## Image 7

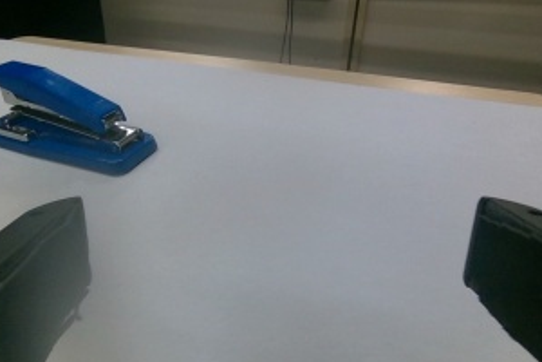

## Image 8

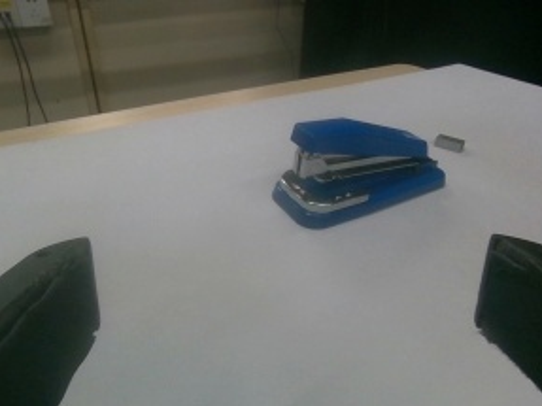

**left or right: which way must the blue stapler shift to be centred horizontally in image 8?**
Left.

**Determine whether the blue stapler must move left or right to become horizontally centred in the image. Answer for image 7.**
Right.

